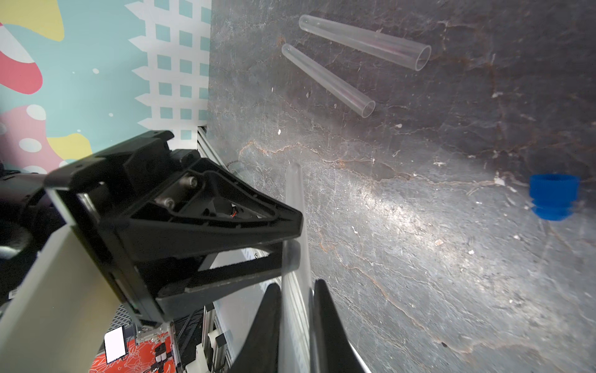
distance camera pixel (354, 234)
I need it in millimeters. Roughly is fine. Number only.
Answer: 216
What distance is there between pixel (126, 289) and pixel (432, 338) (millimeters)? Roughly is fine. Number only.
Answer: 217
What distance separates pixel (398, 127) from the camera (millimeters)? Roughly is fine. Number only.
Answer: 169
